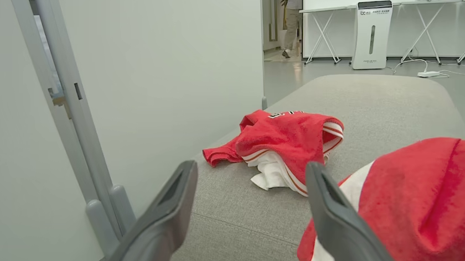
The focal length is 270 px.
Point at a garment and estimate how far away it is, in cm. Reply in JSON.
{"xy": [285, 140], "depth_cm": 38.8}
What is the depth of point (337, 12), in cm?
362.7
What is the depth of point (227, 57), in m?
1.079
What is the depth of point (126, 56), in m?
0.664
